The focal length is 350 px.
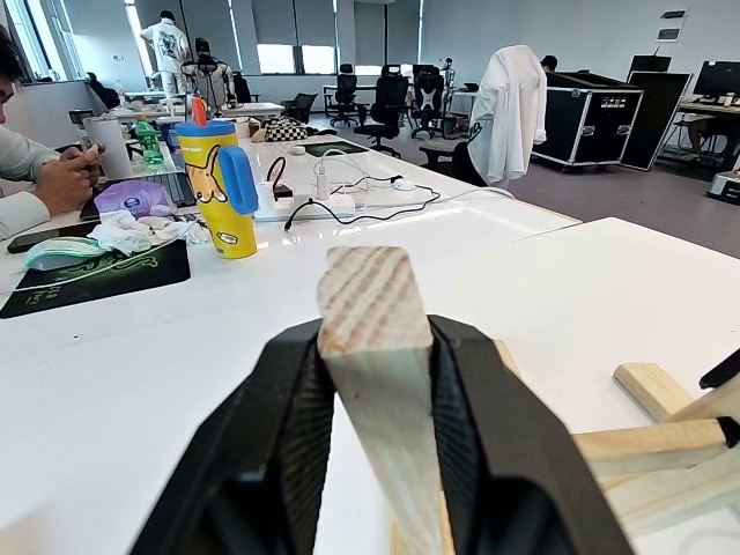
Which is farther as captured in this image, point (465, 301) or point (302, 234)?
point (302, 234)

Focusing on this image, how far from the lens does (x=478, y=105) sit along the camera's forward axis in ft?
5.921

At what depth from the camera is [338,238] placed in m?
0.687

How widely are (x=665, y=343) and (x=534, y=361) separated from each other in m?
0.165

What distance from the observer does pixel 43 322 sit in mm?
460

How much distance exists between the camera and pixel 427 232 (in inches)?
27.76

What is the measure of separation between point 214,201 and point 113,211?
26.1 centimetres

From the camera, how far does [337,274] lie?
0.301ft

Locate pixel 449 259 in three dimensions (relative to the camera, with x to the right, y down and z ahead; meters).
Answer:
(0.122, -0.074, 0.594)

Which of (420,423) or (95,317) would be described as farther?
(95,317)

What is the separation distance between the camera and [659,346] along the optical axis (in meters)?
0.406

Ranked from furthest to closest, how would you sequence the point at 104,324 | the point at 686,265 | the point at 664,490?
1. the point at 686,265
2. the point at 104,324
3. the point at 664,490

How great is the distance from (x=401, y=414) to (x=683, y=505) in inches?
7.15

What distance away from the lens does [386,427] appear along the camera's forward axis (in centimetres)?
8.9

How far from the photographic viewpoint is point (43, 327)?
0.447 m

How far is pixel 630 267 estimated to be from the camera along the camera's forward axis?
562mm

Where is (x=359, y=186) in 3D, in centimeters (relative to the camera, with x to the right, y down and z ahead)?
(-5.3, -32.6, 97.8)

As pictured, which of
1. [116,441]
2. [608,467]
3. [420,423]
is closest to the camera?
[420,423]

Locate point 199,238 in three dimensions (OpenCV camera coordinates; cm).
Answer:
(-34.4, -12.4, 67.6)

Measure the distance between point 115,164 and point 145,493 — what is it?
1.105m

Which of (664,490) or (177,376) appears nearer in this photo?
(664,490)

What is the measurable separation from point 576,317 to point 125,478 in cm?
50.3

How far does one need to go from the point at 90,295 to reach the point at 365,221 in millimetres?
499
